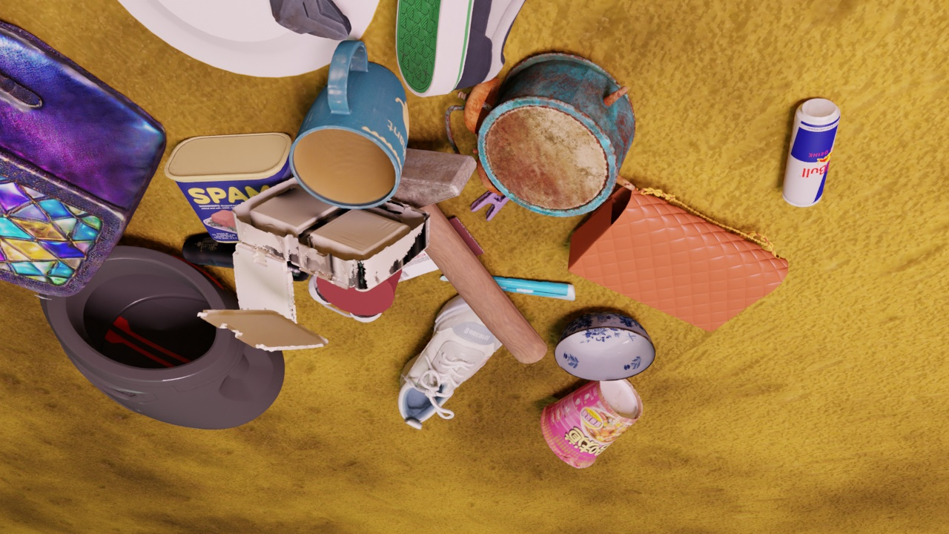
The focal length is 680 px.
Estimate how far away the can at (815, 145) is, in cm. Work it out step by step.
Opposite edges: (821, 97), (799, 206)
Physical size parallel to the image plane: about 9.3 cm
Size in the image = sqrt((821 - 799)^2 + (206 - 97)^2) = 111 px
Distance = focal length * physical size / size in the image = 680 * 9.3 / 111 = 57.0 cm
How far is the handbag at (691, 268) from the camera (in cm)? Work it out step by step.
Opposite edges: (584, 220), (761, 298)
Physical size parallel to the image plane: about 18.5 cm
Size in the image = sqrt((761 - 584)^2 + (298 - 220)^2) = 193 px
Distance = focal length * physical size / size in the image = 680 * 18.5 / 193 = 65.2 cm
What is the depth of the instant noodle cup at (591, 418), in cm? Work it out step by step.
Opposite edges: (553, 451), (626, 379)
Physical size parallel to the image plane: about 13.5 cm
Size in the image = sqrt((626 - 553)^2 + (451 - 379)^2) = 103 px
Distance = focal length * physical size / size in the image = 680 * 13.5 / 103 = 89.1 cm
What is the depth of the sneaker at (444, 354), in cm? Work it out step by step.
Opposite edges: (477, 317), (405, 423)
Physical size parallel to the image plane: about 15.7 cm
Size in the image = sqrt((477 - 405)^2 + (423 - 317)^2) = 128 px
Distance = focal length * physical size / size in the image = 680 * 15.7 / 128 = 83.4 cm
